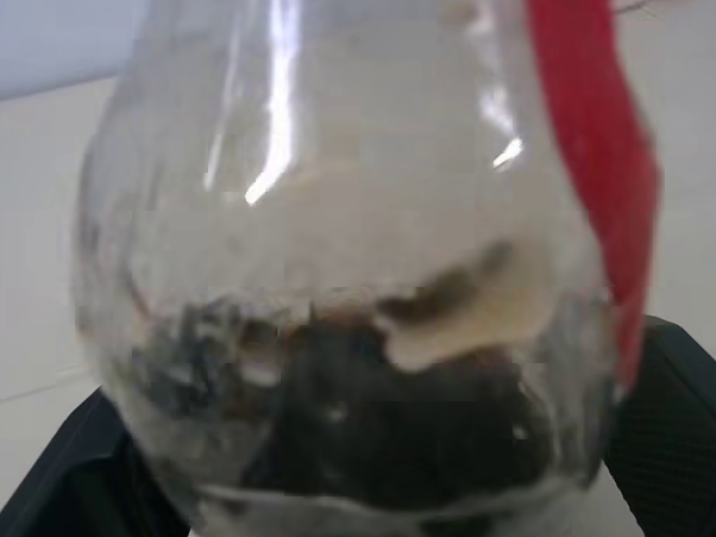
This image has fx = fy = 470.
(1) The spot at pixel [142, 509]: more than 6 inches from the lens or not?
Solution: no
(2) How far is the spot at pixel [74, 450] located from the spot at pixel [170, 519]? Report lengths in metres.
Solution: Straight line: 0.02 metres.
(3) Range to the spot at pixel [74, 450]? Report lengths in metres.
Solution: Its depth is about 0.06 metres.
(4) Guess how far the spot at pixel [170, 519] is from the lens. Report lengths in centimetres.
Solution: Roughly 7 centimetres from the viewpoint.
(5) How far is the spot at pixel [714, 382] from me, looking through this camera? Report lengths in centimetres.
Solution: The spot at pixel [714, 382] sits about 6 centimetres away.
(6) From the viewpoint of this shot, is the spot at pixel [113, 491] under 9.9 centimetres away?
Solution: yes
